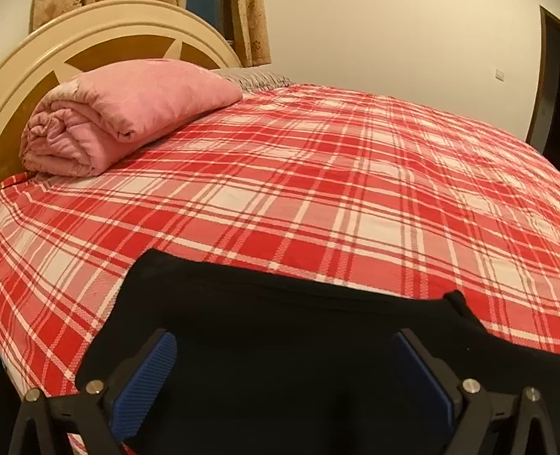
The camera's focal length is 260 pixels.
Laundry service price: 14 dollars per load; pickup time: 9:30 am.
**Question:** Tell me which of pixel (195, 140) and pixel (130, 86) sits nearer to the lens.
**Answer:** Closer: pixel (130, 86)

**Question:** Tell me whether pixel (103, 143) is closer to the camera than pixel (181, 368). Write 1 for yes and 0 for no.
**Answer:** 0

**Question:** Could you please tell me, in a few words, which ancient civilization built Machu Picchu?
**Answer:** The Inca civilization

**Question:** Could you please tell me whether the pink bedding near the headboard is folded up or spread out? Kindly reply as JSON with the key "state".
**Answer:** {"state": "folded up"}

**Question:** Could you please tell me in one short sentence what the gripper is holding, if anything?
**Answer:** The gripper does not appear to be holding anything.

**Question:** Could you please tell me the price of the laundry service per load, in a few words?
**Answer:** 14 dollars per load

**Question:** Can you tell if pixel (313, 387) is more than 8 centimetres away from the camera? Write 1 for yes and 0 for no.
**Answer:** 1

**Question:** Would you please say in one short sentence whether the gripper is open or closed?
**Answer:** The gripper is open.

